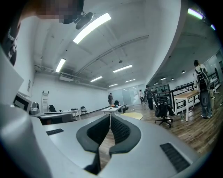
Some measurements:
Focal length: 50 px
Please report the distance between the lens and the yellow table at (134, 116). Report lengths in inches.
Approx. 40.0 in
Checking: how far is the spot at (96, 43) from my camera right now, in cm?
Approx. 186.7 cm
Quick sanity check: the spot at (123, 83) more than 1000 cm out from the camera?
Nope
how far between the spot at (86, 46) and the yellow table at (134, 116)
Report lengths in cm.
Approx. 311.6 cm
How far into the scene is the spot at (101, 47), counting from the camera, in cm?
Approx. 214.7 cm
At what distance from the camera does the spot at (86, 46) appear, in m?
Approx. 1.914 m
